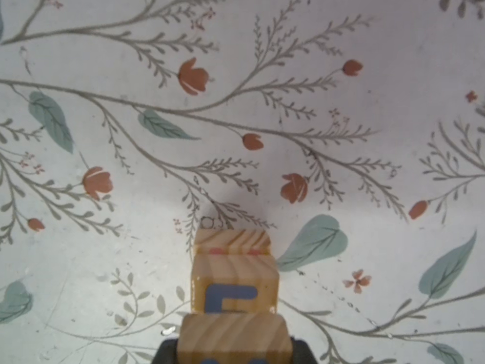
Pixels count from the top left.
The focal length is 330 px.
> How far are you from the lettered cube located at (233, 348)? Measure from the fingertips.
1.4cm in a straight line.
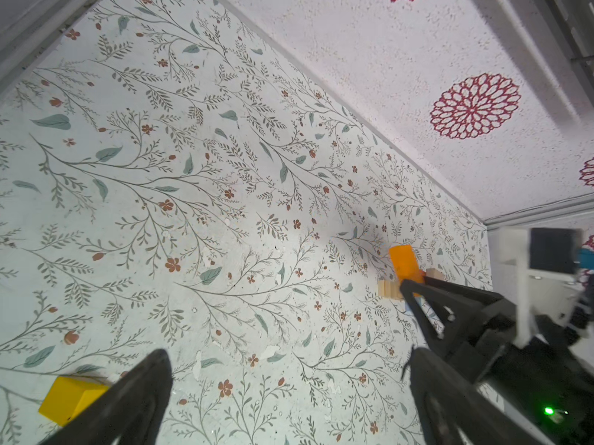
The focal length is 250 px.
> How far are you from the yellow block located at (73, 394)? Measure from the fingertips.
27.2cm in a straight line.
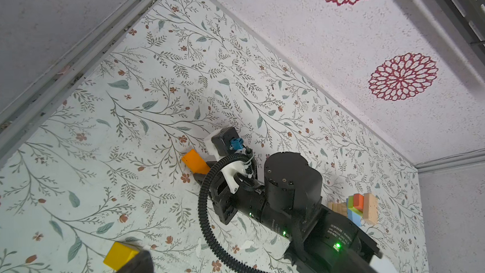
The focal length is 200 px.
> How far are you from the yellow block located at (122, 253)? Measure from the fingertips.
28.7cm in a straight line.
